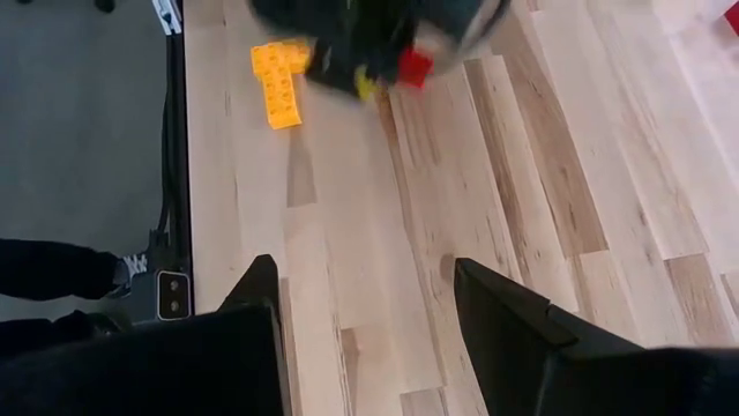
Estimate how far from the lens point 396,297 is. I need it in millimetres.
The camera is 355 mm from point 396,297.
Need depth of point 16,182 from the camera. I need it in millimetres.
1372 mm or so.
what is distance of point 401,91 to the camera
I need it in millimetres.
I'd estimate 411 mm.
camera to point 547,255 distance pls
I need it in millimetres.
Approximately 356 mm.
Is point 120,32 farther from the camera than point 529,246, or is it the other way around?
Point 120,32.
